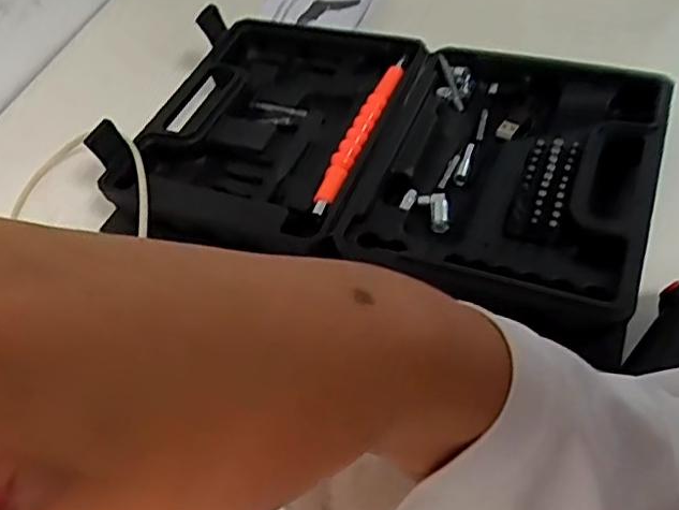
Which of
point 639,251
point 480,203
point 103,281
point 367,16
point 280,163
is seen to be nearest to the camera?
point 103,281

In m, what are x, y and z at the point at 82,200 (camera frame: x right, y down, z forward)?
(-0.189, -0.040, 0.473)

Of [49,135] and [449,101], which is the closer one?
[449,101]

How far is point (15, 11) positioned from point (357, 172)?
1.216 ft

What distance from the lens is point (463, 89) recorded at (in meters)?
0.48

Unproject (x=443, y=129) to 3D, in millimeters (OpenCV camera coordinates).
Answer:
(72, -86, 446)

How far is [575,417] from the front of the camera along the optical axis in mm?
157

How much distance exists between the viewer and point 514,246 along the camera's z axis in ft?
1.22

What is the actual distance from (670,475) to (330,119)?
358mm

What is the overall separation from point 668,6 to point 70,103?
1.984ft

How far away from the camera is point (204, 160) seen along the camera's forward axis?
46.1cm

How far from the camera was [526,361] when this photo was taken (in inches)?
5.87

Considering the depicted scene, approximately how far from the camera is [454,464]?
15.0 cm

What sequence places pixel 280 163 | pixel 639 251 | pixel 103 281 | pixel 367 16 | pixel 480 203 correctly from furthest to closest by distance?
pixel 367 16
pixel 280 163
pixel 480 203
pixel 639 251
pixel 103 281

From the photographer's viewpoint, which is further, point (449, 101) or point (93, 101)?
point (93, 101)

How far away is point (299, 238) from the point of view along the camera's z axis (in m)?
0.38

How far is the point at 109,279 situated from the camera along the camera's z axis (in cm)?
10.2

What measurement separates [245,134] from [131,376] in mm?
379

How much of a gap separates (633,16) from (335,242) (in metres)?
0.54

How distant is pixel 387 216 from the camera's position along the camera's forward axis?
395 millimetres

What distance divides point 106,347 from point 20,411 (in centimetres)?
1.4

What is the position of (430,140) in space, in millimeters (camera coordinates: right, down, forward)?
(62, -78, 438)

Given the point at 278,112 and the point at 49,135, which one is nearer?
the point at 278,112
